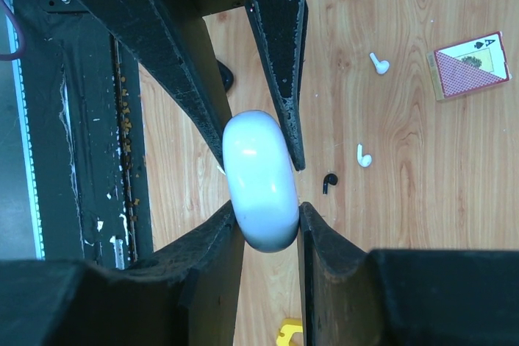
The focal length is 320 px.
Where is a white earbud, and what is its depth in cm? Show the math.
Pixel: (383, 65)
Opposite edges: (369, 54), (386, 70)
Span in pixels = √((386 - 369)² + (70 - 54)²) = 23 px
Real span ≈ 3.1 cm
Depth = focal length · real span / span in pixels = 320 · 3.1 / 23 = 43.1 cm
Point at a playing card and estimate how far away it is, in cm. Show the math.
Pixel: (469, 62)
Opposite edges: (432, 76), (505, 56)
Span in pixels = √((505 - 432)² + (76 - 56)²) = 76 px
Real span ≈ 9.6 cm
Depth = focal length · real span / span in pixels = 320 · 9.6 / 76 = 40.4 cm
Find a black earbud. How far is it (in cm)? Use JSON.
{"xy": [331, 179], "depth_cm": 43.4}
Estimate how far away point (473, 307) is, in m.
0.030
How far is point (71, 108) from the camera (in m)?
0.419
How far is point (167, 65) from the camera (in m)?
0.100
